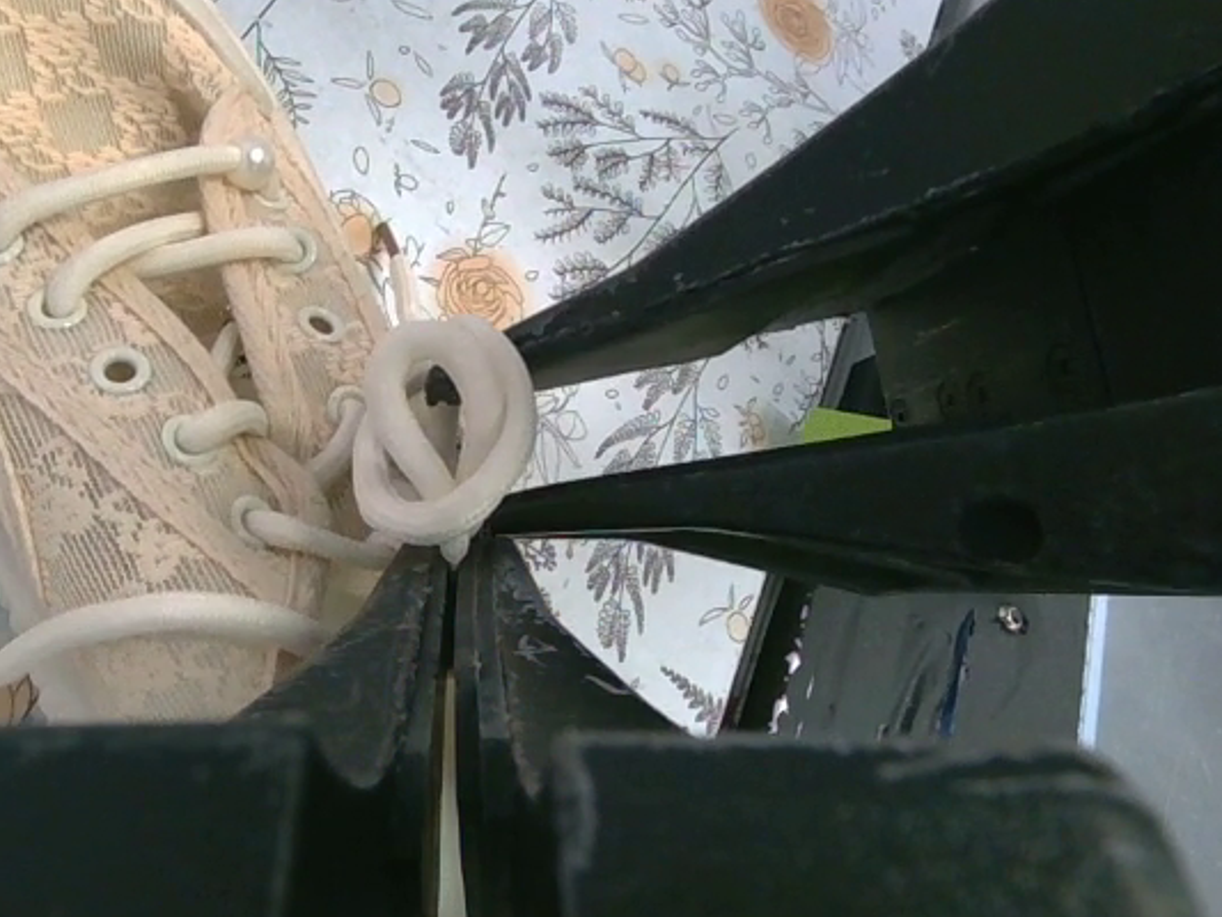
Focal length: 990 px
The knot: how wide? A rough figure will do. Write numbers in words.
Twenty-three millimetres.
Of the knot and the shoe, which has the smaller depth?
The knot.
Could you work out the distance between the knot at (423, 498) and the shoe at (85, 292)? A rough figure will do. Write numbers in words.
Sixty-nine millimetres.
